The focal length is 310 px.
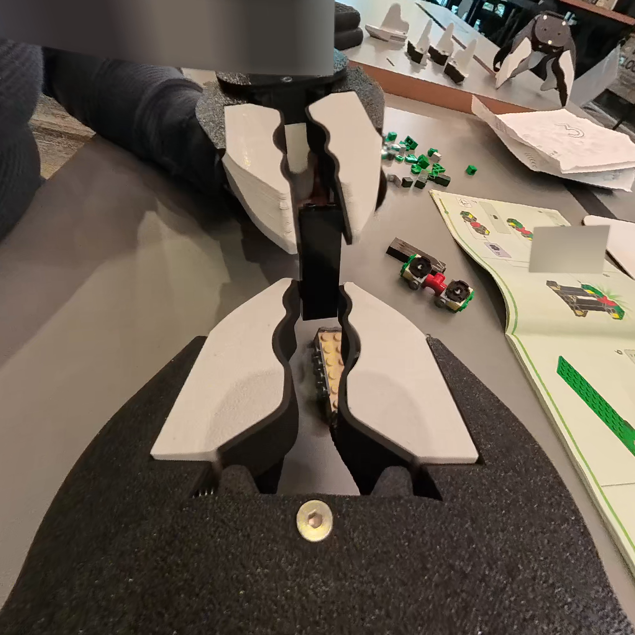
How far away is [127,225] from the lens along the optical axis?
8.74 inches

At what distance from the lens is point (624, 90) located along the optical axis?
149.78 inches

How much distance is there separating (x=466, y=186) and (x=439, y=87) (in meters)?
0.27

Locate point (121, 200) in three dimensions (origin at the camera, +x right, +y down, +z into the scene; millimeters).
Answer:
(-151, -91, 236)

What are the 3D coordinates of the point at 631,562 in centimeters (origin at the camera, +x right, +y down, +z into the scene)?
(15.5, 12.0, 15.6)

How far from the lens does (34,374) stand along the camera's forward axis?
0.501 feet

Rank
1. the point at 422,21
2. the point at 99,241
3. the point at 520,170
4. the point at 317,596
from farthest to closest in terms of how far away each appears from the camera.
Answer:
the point at 422,21 → the point at 520,170 → the point at 99,241 → the point at 317,596

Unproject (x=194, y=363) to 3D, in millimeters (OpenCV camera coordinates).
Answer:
(-33, 12, 84)

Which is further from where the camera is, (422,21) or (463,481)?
(422,21)

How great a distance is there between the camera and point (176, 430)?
0.07 m

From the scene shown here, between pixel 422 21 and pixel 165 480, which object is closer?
pixel 165 480

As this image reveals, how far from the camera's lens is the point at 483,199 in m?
0.36

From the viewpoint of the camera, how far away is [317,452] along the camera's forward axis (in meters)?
0.16

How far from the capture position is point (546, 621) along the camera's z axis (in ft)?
0.14

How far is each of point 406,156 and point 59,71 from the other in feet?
1.17

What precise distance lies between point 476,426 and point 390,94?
0.61 metres

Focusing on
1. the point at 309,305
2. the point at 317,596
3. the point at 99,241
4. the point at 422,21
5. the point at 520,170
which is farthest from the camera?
the point at 422,21

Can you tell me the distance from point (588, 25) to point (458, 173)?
10.742ft

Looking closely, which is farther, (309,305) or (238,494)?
(309,305)

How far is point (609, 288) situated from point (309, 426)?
0.977ft

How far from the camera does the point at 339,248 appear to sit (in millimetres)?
122

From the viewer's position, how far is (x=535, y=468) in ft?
0.20

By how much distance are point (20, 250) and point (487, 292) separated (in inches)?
13.26
